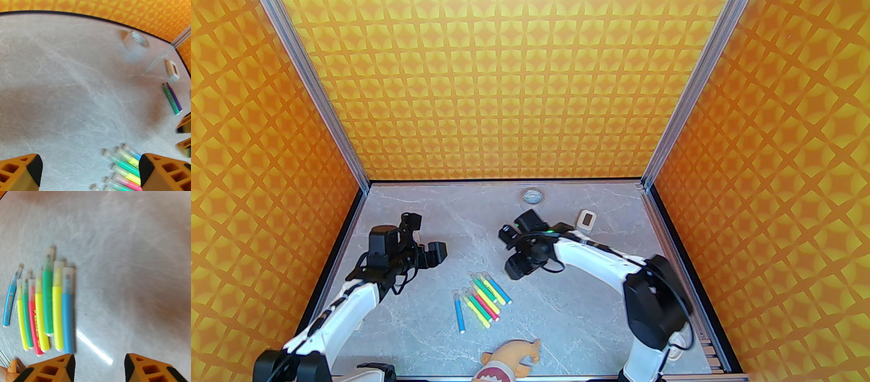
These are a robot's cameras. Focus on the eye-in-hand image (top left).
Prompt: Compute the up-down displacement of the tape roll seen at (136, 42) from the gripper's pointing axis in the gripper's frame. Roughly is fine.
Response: Looks like 51 mm up.

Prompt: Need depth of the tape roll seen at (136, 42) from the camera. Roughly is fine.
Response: That's 384 mm.

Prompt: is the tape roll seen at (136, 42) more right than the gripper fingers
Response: yes

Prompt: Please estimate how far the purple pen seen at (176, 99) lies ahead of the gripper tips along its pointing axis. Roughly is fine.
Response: About 267 mm along the axis.

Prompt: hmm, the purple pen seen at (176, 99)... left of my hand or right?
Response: I'm going with right.

